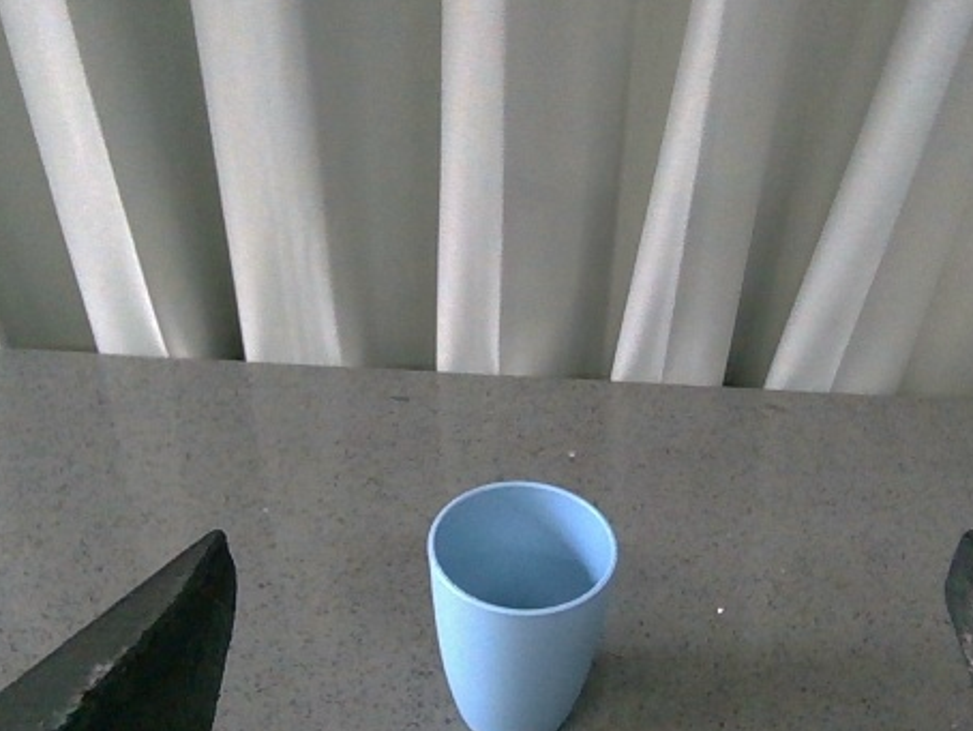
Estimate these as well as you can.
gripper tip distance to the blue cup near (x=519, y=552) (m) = 0.308
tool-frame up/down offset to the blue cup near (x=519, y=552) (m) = down 0.202
